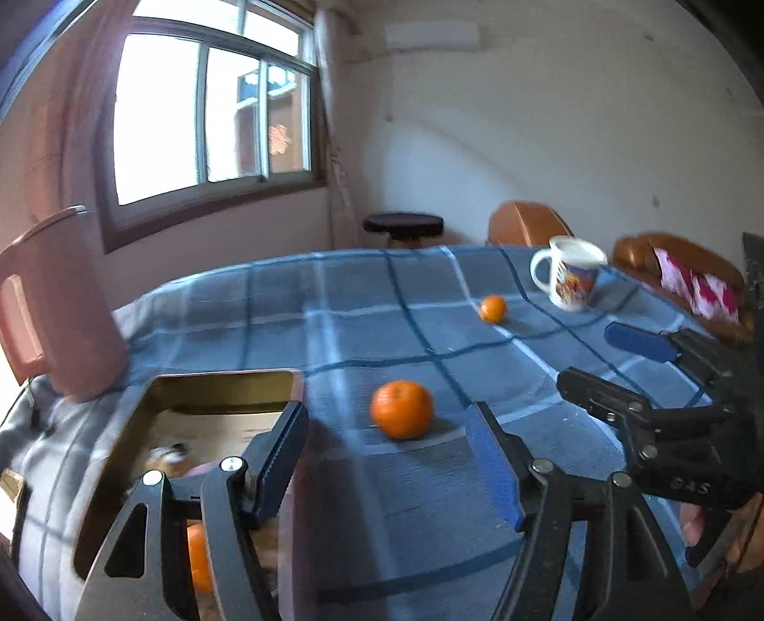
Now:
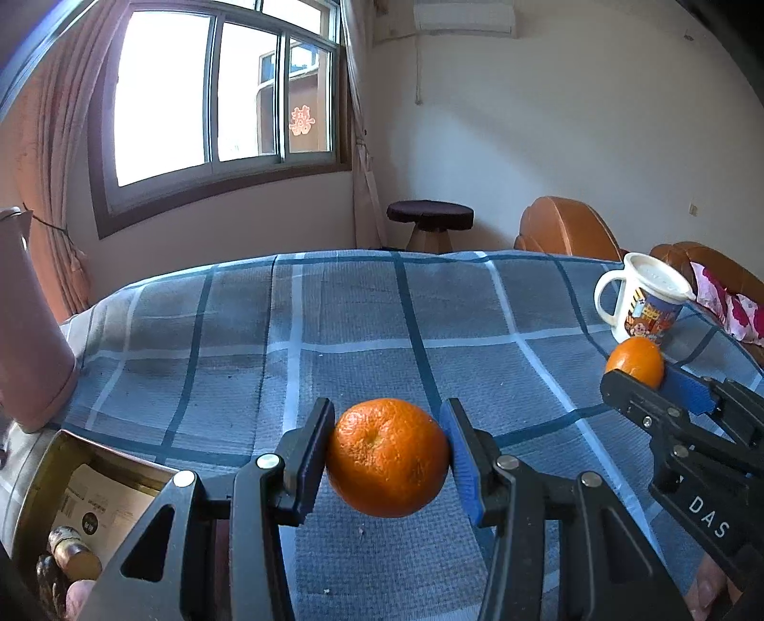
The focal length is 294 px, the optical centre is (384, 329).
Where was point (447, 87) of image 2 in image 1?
[416, 103]
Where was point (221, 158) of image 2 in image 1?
[210, 179]
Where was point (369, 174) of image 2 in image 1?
[344, 189]
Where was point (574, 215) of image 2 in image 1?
[535, 216]
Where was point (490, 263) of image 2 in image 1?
[451, 255]
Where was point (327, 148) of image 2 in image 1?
[305, 167]
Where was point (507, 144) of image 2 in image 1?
[473, 155]
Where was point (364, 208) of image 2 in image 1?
[340, 222]
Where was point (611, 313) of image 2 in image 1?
[546, 283]
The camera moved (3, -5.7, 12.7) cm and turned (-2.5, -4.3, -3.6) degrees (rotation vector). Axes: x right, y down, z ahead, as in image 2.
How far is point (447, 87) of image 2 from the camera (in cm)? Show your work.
Match in image 1: (416, 103)
Lens distortion: too large to triangulate
Depth ~ 168.7 cm
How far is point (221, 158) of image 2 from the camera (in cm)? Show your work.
Match in image 1: (210, 179)
Lens distortion: too large to triangulate
Depth ~ 108.3 cm
